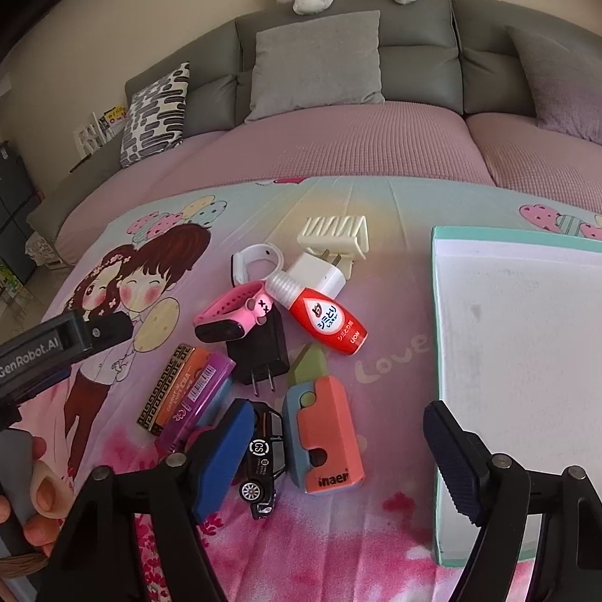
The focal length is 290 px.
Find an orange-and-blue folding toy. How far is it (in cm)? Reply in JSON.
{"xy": [321, 440], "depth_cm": 15.0}
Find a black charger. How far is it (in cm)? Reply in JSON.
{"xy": [259, 345], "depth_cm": 18.7}
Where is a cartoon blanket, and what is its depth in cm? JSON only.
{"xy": [377, 533], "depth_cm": 12.8}
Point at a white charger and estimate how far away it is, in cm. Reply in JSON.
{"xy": [319, 270], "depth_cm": 20.8}
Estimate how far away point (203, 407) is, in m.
0.163
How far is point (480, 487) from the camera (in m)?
0.064
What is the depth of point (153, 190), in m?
0.523
